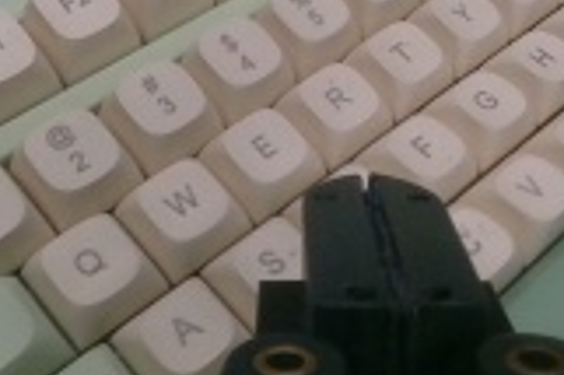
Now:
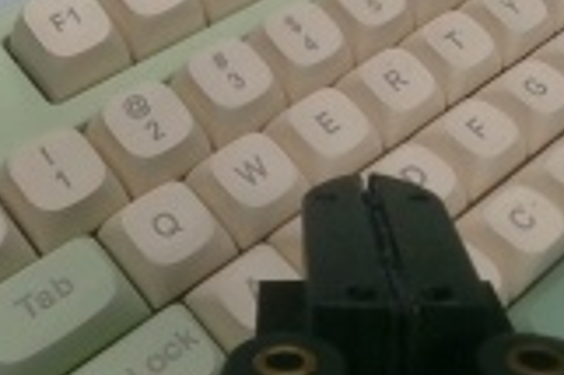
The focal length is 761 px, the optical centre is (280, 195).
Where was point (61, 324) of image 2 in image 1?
out of view
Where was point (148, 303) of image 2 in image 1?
[73, 345]
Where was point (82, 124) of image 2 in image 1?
[4, 157]
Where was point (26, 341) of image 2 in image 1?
out of view
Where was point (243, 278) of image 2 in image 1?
[170, 317]
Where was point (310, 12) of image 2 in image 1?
[247, 29]
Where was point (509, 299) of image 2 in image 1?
hidden
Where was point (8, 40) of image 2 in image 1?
out of view
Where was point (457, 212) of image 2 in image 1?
hidden
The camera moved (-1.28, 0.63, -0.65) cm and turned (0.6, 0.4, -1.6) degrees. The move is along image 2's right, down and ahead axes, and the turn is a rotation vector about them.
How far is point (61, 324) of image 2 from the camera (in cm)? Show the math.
In image 1: out of view, so can't triangulate
Estimated depth ≈ 11.8 cm
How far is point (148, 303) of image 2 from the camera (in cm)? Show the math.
In image 1: (73, 345)
Lens distortion: small
Corrected for the turn = (73, 345) rotated by (-0.6, -0.4, 1.6) degrees = (63, 348)
Disparity in x = 63 − 148 = -85 px
Pixels from centre = 63 − 280 = -217 px
Depth = (focal length × move right − pixels from centre × move ahead) / disparity = (761 × (-1.28) − (-217) × (-0.65)) / (-85) = (-974.08 − 141.05) / (-85) = -1115.13 / (-85) = 13.1 cm
